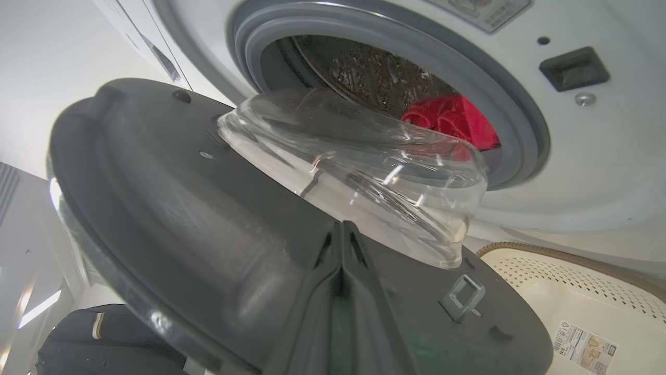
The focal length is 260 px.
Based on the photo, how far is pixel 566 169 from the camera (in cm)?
19.9

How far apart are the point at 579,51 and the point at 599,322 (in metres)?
0.51

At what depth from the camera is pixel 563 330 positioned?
42.0 centimetres

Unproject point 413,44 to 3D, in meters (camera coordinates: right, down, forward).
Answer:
(0.048, -0.082, 0.146)

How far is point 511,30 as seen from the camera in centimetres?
11.0

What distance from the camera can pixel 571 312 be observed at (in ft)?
1.39

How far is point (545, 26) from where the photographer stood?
0.329ft

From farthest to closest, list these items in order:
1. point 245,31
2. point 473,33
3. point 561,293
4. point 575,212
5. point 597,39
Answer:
1. point 561,293
2. point 575,212
3. point 245,31
4. point 473,33
5. point 597,39

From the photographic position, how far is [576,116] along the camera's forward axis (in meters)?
0.14

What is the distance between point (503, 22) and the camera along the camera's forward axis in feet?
0.36

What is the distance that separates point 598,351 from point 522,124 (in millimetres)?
463

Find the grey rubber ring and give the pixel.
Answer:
[520,119]

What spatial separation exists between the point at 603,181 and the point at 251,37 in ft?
1.00

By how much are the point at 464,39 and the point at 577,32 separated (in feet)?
0.15

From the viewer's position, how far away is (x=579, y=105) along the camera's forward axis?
0.425 ft

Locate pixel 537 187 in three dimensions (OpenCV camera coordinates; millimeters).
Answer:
(214, 1, 259)

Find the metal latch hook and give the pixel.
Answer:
(463,297)

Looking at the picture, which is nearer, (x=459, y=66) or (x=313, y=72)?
(x=459, y=66)

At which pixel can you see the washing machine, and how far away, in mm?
(588,151), 163 mm

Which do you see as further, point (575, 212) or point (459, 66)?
point (575, 212)
